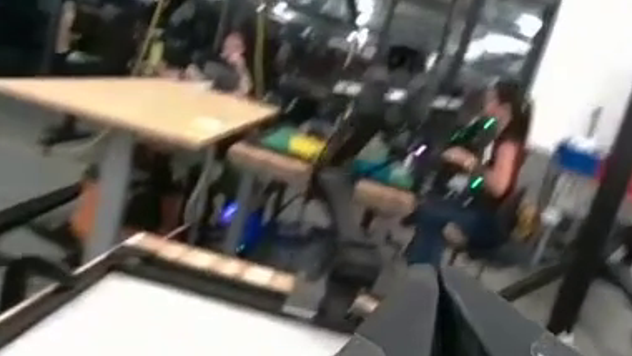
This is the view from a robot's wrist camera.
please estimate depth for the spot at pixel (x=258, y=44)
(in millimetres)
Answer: Its depth is about 4647 mm.
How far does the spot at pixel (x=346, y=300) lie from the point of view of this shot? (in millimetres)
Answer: Depth: 908 mm.
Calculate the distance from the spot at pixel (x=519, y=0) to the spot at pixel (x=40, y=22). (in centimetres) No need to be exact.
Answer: My estimate is 406 cm.
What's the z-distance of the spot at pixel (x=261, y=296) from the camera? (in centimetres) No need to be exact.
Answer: The depth is 94 cm.
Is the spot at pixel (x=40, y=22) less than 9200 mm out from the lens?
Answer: Yes.
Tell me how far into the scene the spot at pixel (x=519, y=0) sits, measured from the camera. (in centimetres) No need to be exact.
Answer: Around 452 cm.
